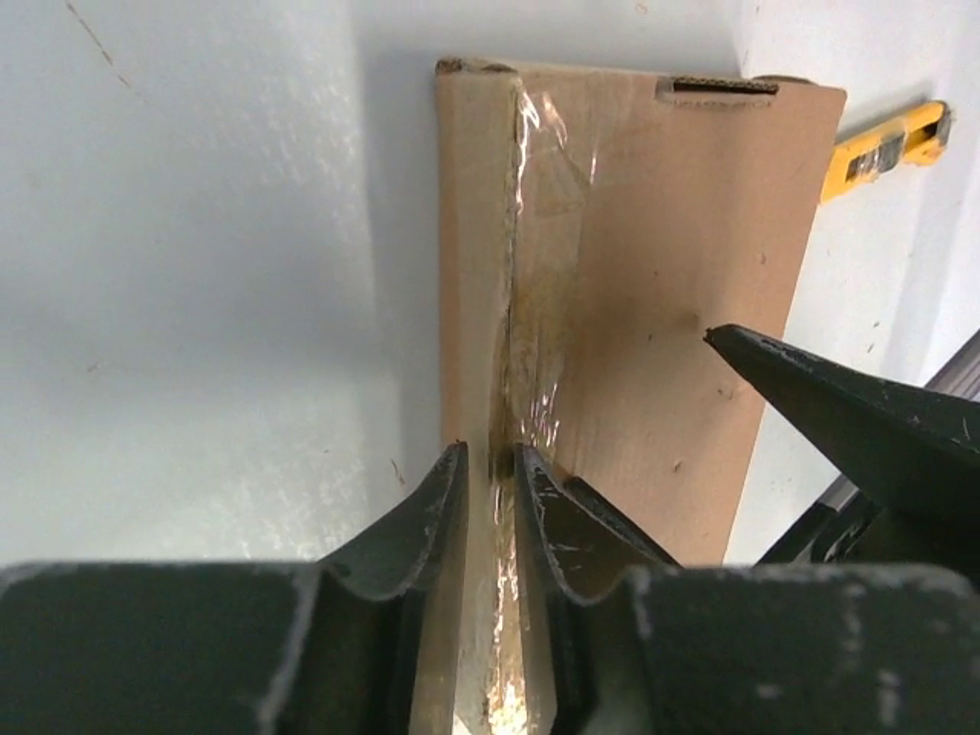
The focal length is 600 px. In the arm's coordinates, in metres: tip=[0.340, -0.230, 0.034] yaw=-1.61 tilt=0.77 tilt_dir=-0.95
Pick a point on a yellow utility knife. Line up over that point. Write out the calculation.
Yellow utility knife: pixel (885, 143)
Going straight down, the gripper lands at: (450, 426)
Offset right in the image ≈ 0.246 m
Offset up in the image ≈ 0.062 m
Image right, in the arm's axes = (cos(yaw), sin(yaw)) = (cos(-1.61), sin(-1.61)) = (-0.039, -0.999)
Image up, in the arm's axes = (-sin(yaw), cos(yaw)) = (0.999, -0.039)
Move = offset right × image right + offset up × image up = 0.246 × (-0.039, -0.999) + 0.062 × (0.999, -0.039) = (0.052, -0.248) m
New position = tip + move = (0.340, -0.230) + (0.052, -0.248) = (0.392, -0.478) m
Length of the move = √(0.052² + (-0.248)²) = 0.253 m
Lined up before moving (within 0.02 m)? 0.253 ≥ 0.02, so no
